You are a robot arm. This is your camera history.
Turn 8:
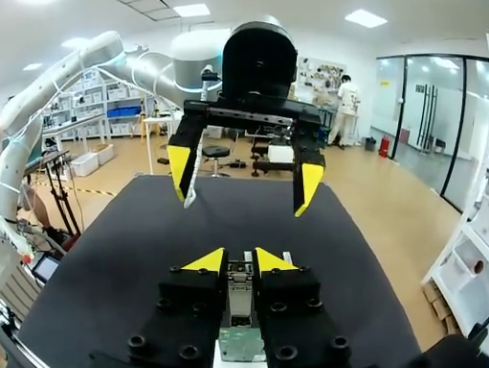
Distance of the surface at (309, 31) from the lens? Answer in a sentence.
I'd say 3.10m.
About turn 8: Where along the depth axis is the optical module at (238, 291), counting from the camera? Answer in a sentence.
The camera is 0.10m from the optical module at (238, 291).
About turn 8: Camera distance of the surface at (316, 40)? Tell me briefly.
Estimated at 3.20m.
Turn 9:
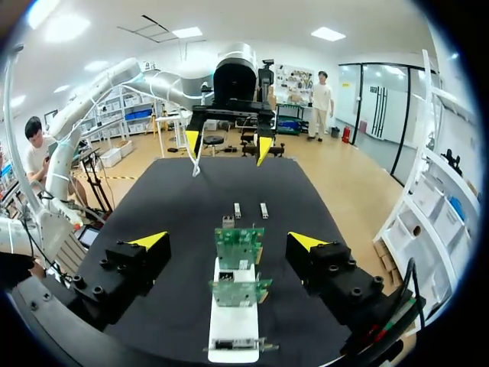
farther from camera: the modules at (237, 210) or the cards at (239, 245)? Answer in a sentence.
The modules lie farther out.
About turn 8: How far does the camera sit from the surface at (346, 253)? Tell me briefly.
Estimated at 0.37m.
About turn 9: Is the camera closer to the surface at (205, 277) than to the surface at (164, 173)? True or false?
True.
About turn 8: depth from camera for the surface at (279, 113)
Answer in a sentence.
The depth is 0.19m.
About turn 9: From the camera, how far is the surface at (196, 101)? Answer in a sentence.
Its depth is about 0.40m.
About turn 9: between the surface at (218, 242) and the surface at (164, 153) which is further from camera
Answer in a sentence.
I think the surface at (164, 153).
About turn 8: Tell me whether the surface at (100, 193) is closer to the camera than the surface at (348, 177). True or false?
True.
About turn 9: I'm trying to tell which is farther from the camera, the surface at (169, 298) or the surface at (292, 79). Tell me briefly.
Looks like the surface at (292, 79).
